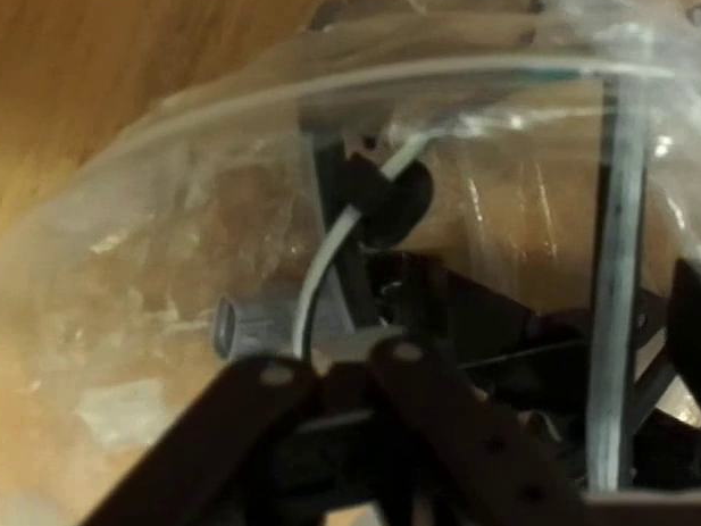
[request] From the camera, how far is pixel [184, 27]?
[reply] 0.206 m or so.
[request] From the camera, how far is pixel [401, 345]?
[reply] 0.126 m or so.
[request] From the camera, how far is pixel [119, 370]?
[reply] 0.235 m or so.
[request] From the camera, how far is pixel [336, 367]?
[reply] 0.130 m or so.
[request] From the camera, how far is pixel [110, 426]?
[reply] 0.242 m or so.
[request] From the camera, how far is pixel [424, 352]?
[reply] 0.125 m or so.
